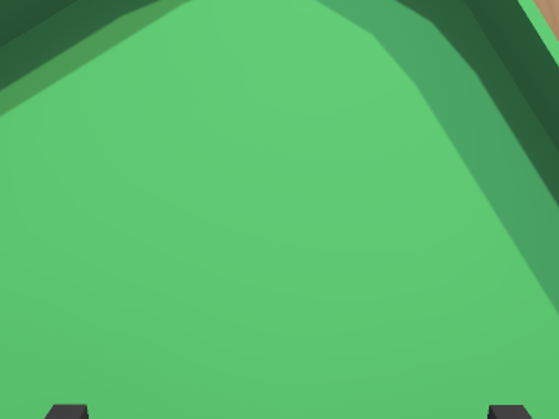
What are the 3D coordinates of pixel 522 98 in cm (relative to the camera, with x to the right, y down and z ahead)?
(5.6, -2.5, 11.5)

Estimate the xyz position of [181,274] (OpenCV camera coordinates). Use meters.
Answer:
(-0.022, 0.015, 0.116)

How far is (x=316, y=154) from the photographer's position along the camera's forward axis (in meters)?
0.115

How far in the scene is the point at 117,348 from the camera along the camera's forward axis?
11.6 cm

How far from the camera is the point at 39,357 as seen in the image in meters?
0.116

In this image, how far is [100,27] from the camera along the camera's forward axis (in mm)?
112

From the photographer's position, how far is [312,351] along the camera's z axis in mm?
117

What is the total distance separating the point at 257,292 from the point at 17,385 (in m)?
0.058

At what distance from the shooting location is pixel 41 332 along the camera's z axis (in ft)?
0.380

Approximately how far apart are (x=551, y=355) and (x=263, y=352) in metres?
0.066

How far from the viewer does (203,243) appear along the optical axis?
11.5 cm

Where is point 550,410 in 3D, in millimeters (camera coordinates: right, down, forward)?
(62, 46, 119)

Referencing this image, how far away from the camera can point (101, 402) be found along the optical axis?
0.117 metres

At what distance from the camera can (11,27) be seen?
4.19 inches
